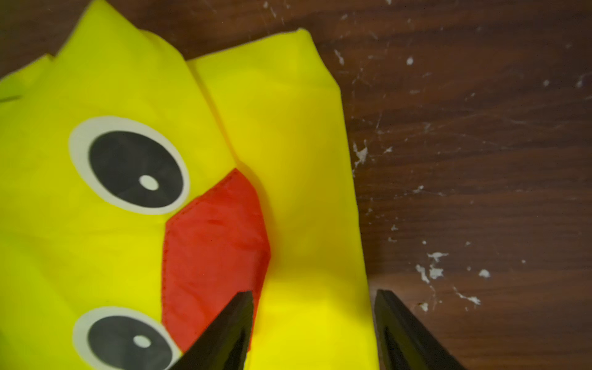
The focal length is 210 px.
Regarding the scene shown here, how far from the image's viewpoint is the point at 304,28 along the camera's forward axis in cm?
10.0

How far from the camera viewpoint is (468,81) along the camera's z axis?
0.10 metres

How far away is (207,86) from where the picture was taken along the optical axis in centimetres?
9.6

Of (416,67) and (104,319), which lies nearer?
(416,67)

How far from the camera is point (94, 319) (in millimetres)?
124

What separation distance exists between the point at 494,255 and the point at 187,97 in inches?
6.60

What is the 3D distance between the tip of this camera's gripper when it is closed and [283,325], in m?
0.03

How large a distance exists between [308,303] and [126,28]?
0.483 ft

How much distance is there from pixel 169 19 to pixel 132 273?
128 millimetres

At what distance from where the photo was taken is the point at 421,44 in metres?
0.10

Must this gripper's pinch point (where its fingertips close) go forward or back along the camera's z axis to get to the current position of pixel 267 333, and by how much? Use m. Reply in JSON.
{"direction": "forward", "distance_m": 0.021}

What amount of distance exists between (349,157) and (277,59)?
55 millimetres

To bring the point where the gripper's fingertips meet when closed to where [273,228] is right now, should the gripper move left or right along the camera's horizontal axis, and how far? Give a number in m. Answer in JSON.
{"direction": "left", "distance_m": 0.020}

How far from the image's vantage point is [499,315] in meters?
0.11

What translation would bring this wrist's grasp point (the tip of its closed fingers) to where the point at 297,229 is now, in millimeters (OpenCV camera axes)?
(-7, -30, 15)

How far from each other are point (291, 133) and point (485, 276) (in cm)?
12.2

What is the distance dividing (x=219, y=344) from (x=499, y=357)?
0.15 meters

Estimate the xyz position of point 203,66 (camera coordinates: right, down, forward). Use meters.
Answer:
(-0.045, -0.051, 0.095)

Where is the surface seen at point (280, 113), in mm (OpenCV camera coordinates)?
(-10, -33, 100)

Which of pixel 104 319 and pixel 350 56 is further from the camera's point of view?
pixel 104 319

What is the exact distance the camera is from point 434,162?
104 mm

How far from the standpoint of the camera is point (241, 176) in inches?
4.12

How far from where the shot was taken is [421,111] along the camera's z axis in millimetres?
101

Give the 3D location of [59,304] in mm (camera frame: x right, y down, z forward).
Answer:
(-141, 65, 121)
